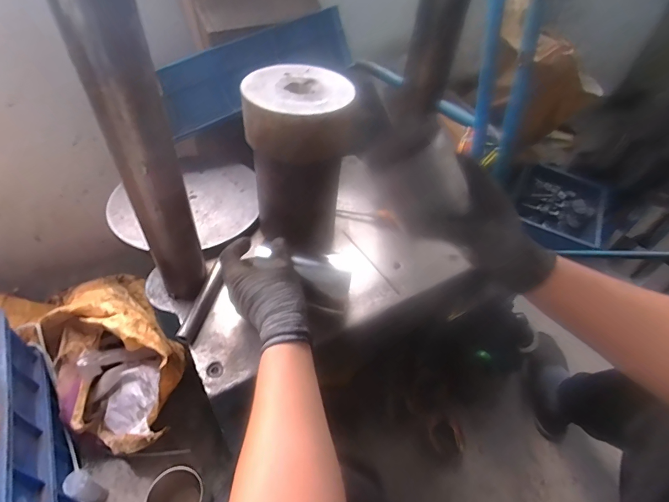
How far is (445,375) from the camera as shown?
842 millimetres

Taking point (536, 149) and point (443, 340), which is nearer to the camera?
point (443, 340)

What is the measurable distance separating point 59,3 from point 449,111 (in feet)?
2.168

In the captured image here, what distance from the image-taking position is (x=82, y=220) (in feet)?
3.212

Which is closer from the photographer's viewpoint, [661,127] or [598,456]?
[598,456]

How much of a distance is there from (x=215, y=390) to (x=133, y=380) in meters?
0.385

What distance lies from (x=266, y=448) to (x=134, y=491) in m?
0.627

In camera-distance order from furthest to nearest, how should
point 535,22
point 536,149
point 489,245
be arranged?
point 536,149
point 535,22
point 489,245

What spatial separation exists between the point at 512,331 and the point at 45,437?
93.3 centimetres

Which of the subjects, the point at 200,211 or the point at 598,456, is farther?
the point at 598,456

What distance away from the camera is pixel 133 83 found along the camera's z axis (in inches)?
13.35

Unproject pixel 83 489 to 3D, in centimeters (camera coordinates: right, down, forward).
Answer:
(-44.8, 42.5, 66.2)

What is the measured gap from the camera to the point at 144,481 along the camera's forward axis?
75.4cm

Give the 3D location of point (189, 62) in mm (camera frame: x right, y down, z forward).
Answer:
(-256, -334, 658)

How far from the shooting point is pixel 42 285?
1022 mm

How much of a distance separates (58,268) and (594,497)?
4.642 feet

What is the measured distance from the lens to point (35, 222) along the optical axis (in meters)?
0.935

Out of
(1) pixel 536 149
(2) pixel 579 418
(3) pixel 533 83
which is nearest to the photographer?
(2) pixel 579 418

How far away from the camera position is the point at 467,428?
85.1cm

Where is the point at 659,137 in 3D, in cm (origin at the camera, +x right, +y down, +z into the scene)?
(105.0, -36.6, 120.1)

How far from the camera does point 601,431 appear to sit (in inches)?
28.15

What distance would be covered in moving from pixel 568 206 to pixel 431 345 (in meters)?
0.829

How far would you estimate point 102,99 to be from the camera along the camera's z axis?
0.340 m
